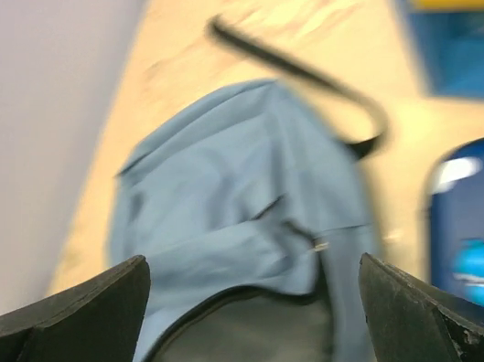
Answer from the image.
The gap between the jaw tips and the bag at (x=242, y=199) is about 0.237 m.
